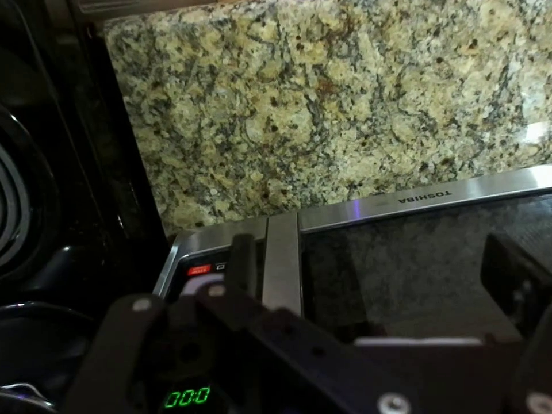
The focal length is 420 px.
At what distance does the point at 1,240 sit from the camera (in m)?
0.41

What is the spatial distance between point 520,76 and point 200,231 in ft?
1.14

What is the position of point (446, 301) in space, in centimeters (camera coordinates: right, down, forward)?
(11.8, 6.5, 28.7)

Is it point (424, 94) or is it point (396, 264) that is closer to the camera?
point (396, 264)

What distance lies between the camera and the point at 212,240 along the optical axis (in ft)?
1.36

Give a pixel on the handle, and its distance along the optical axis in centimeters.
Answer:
[283,258], 29.7 centimeters

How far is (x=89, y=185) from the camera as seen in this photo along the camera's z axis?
15.18 inches

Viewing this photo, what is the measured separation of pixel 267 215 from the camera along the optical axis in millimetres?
467

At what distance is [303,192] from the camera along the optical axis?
1.489 ft

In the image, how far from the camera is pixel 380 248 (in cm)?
35.2

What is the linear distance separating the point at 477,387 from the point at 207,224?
41.0cm

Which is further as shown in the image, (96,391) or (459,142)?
(459,142)

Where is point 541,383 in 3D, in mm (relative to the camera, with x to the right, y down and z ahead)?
(46, 31, 72)

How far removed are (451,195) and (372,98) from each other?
0.392 feet

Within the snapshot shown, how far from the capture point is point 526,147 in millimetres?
427

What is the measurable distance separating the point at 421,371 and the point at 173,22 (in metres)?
0.38

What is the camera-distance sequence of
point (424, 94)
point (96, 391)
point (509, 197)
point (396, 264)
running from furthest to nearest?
point (424, 94) > point (509, 197) > point (396, 264) > point (96, 391)

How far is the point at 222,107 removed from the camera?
41.4 cm
